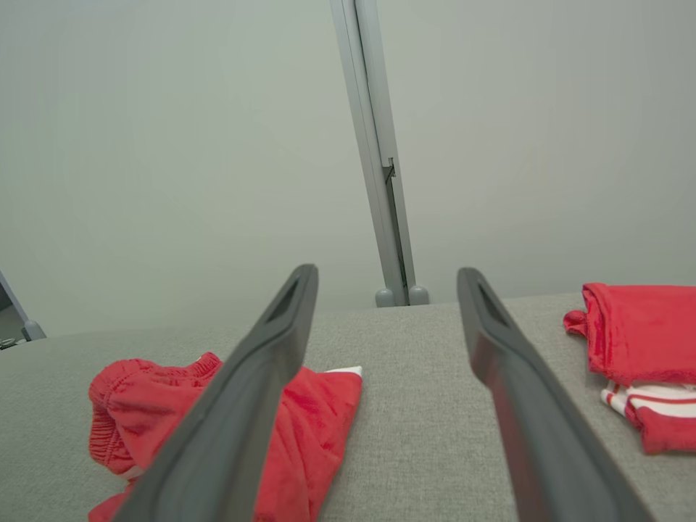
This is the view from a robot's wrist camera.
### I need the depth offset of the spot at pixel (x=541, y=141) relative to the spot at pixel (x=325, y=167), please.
about -0.113m

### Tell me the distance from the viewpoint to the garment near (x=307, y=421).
about 0.228m

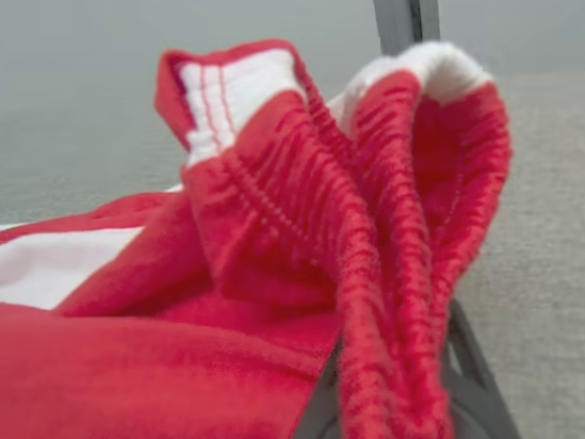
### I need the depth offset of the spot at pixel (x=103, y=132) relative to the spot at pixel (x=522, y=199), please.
about 0.148m

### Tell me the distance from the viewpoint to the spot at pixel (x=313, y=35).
about 0.584m

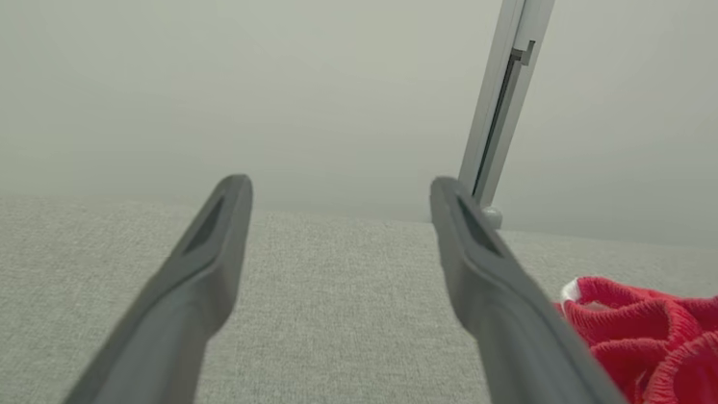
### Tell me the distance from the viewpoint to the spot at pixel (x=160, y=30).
about 0.602m

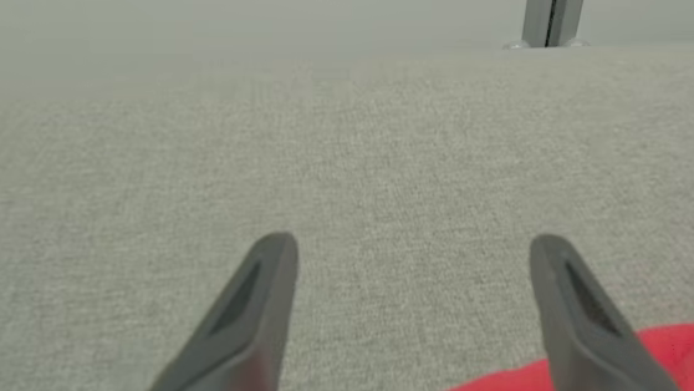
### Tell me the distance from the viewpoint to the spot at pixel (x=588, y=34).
about 0.662m

